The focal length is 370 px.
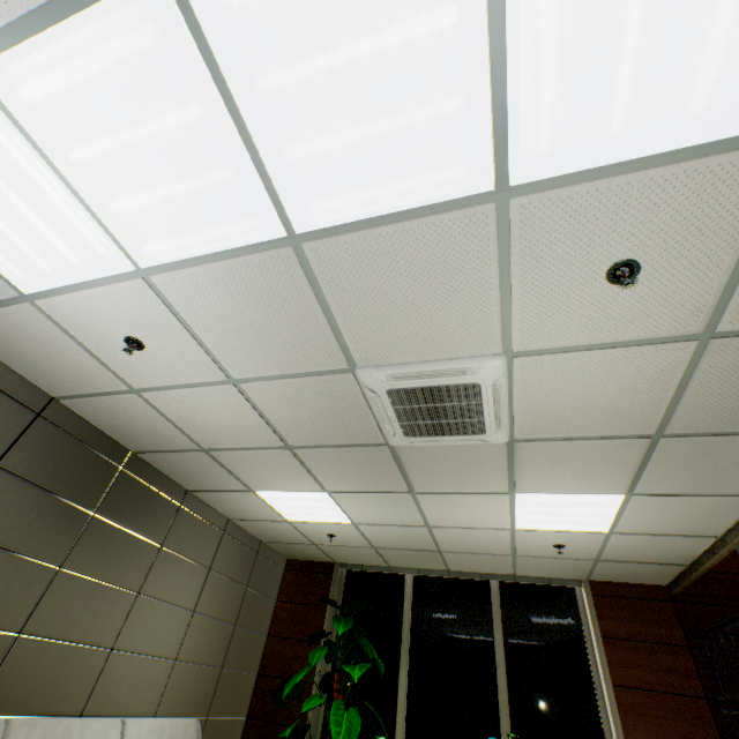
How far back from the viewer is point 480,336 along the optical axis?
2188 mm

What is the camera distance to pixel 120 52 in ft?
4.52

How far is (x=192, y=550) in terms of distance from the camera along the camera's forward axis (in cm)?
485

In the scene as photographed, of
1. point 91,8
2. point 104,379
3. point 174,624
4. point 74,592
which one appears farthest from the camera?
point 174,624

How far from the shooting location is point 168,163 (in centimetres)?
167

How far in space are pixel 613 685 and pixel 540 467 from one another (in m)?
3.83

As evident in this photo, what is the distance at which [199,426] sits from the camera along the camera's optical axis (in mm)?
3494

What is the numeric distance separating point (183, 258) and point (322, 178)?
956 mm

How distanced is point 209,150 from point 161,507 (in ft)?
14.0

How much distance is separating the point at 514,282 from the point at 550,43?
0.93m

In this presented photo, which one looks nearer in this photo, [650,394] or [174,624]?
[650,394]

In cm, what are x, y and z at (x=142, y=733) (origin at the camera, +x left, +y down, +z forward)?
(234, 376, 381)

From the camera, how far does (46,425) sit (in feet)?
11.1

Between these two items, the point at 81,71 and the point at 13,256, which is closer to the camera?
the point at 81,71

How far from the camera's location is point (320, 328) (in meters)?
2.31

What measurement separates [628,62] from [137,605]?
5.72m

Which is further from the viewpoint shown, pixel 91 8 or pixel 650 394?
pixel 650 394

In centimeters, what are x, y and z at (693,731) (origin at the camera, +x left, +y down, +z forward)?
(-374, 418, 426)

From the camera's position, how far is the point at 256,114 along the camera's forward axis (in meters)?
1.47

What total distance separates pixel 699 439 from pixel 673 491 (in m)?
0.87

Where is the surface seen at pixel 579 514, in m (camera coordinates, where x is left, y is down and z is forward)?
(-2.17, 1.50, 3.82)

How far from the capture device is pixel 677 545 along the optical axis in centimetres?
409

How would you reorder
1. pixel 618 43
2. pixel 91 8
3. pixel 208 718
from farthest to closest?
pixel 208 718, pixel 91 8, pixel 618 43
